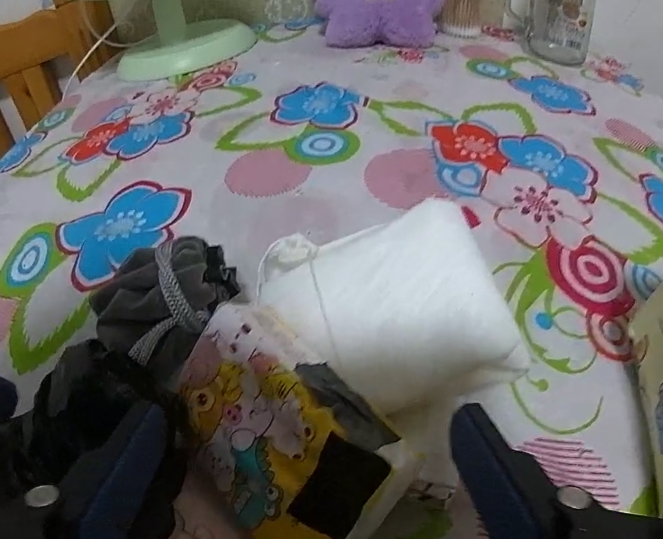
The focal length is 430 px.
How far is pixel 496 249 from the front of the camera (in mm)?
203

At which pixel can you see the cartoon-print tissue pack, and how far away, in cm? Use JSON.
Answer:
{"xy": [304, 444], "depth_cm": 10.3}

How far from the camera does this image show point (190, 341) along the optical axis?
0.528ft

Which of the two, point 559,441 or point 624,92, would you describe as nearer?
point 559,441

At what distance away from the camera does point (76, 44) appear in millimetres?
493

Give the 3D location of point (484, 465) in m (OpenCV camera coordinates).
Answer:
(0.036, 0.044, 0.087)

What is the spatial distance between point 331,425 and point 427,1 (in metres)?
0.447

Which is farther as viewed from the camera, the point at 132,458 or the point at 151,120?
the point at 151,120

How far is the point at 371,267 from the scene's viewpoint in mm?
147

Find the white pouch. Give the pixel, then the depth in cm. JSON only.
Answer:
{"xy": [394, 304], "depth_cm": 13.6}

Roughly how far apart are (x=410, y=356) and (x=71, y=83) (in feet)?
2.350

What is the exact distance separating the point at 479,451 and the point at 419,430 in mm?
53

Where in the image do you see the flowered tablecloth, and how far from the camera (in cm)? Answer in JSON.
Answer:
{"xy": [381, 164], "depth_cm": 25.8}

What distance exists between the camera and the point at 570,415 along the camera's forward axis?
5.60 inches

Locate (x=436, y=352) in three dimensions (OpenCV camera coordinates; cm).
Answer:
(3.1, 2.4, 12.3)

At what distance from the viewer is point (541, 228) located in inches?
8.43

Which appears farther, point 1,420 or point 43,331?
point 43,331

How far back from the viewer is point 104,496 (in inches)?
2.71

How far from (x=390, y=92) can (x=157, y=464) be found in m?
0.318

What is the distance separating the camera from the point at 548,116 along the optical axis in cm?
30.7
